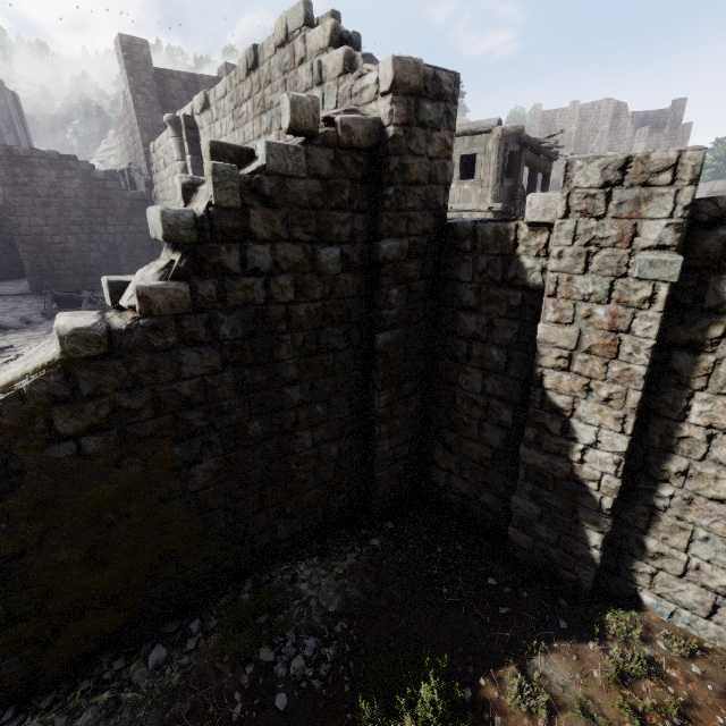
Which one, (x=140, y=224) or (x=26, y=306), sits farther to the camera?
(x=140, y=224)

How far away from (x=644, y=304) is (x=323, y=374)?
4341 mm

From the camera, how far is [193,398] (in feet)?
15.5

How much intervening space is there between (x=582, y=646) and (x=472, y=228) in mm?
6329

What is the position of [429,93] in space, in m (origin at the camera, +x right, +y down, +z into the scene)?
(0.92, -3.75, 5.06)

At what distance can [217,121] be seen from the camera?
1020 centimetres

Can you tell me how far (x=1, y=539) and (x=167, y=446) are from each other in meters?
1.75

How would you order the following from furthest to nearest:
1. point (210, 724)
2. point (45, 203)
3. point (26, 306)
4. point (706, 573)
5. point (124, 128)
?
point (124, 128) → point (45, 203) → point (26, 306) → point (706, 573) → point (210, 724)

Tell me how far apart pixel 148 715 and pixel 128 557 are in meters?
1.78

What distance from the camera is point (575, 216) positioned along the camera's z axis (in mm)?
4457

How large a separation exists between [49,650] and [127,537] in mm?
1468

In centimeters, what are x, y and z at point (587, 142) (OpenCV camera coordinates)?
(3377, -3326, 5472)

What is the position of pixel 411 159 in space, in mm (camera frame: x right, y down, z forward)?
(692, -2923, 5211)

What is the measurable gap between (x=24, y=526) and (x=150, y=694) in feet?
8.42

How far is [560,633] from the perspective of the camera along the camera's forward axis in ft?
17.5

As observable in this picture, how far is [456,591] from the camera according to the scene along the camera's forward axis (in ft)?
19.5

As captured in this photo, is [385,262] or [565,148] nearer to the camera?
[385,262]

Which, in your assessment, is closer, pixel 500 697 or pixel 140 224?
pixel 500 697

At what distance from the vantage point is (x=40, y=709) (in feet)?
14.2

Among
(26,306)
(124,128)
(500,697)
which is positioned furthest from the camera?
(124,128)

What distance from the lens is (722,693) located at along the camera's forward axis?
4641mm

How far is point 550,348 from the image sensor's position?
508 centimetres

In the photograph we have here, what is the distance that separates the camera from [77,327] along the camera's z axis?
375 cm
